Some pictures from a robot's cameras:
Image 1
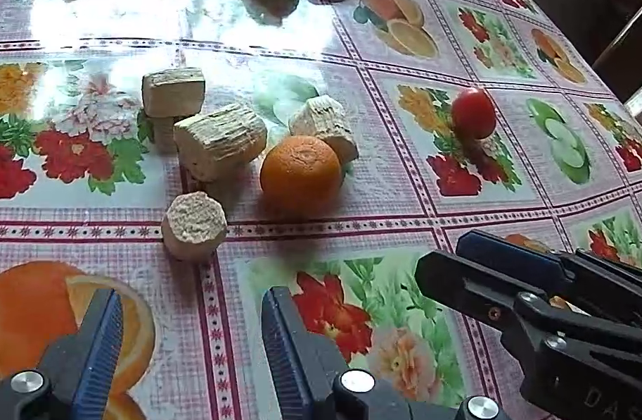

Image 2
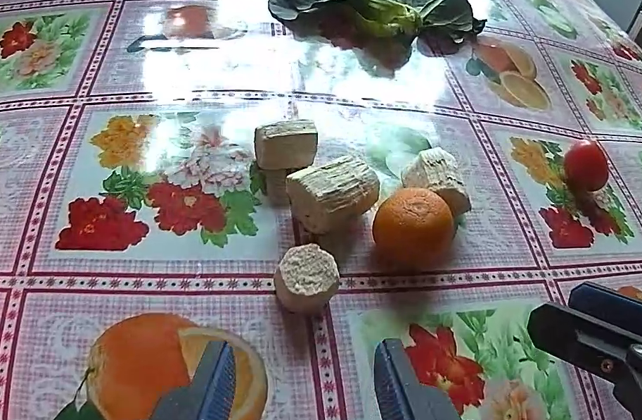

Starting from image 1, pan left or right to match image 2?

left

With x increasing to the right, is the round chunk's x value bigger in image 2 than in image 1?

yes

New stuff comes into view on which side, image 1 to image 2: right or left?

left

